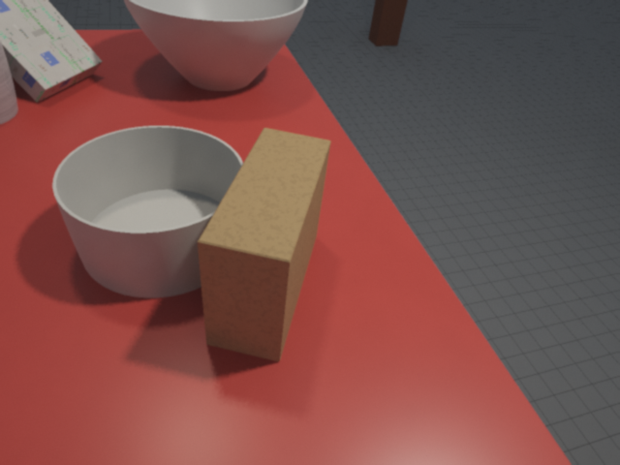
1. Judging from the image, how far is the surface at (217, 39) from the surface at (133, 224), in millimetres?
216 millimeters
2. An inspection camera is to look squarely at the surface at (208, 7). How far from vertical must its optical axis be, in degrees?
59°
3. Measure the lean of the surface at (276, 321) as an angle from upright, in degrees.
0°
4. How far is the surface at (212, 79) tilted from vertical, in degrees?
38°
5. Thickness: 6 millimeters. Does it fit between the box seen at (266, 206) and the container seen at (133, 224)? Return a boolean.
false
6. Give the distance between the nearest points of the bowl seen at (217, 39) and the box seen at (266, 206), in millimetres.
185 millimeters
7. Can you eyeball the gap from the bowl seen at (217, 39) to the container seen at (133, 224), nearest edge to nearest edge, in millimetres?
142 millimeters
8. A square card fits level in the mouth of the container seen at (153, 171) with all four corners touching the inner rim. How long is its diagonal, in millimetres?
121 millimeters
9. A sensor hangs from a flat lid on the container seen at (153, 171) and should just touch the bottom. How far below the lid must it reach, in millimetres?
59 millimeters
